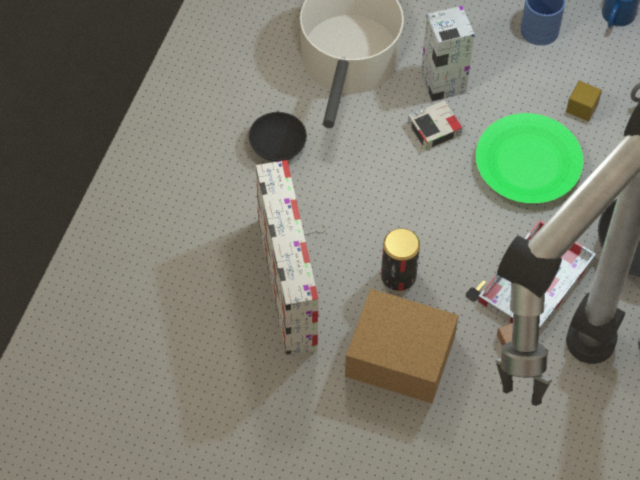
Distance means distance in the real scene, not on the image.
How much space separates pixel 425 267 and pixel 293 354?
302mm

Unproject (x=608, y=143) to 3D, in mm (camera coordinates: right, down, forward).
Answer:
(556, -186, 3394)

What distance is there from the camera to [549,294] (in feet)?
10.566

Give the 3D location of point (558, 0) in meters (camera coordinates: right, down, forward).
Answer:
(0.472, -0.474, 3.481)

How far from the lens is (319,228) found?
10.785 feet

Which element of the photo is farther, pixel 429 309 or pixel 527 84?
pixel 527 84

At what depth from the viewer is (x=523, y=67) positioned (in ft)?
11.427

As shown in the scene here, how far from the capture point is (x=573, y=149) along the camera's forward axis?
11.037 ft

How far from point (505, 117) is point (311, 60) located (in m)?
0.391

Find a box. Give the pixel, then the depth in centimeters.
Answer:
(287, 257), 303.8 centimeters

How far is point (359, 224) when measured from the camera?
3.296 m

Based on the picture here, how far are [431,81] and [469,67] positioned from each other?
0.080 metres

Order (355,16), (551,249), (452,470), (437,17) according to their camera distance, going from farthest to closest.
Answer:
1. (355,16)
2. (437,17)
3. (452,470)
4. (551,249)

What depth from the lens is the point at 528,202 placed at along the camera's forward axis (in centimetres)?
329.7

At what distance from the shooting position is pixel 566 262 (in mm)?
3255

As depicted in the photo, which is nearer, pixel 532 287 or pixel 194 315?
pixel 532 287

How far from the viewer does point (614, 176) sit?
101.10 inches

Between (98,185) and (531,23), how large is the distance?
905mm
